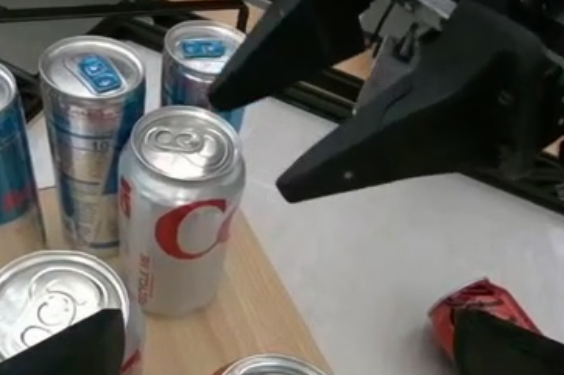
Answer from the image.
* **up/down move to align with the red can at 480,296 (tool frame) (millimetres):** down 103
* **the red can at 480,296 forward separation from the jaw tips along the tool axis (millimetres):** 227
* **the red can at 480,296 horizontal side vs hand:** right
